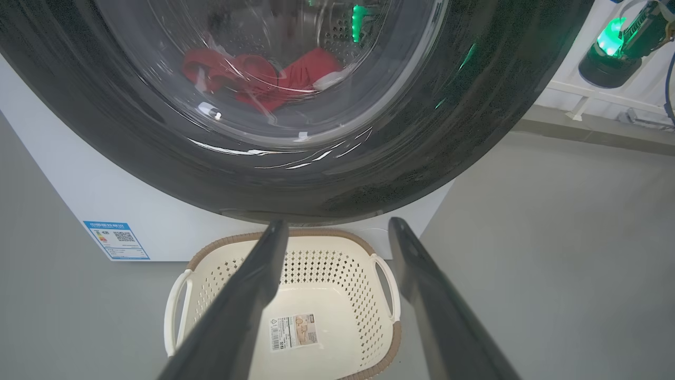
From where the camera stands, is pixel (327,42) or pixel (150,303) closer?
pixel (327,42)

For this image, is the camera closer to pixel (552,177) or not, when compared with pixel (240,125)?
No

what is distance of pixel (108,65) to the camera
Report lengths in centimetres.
24.1

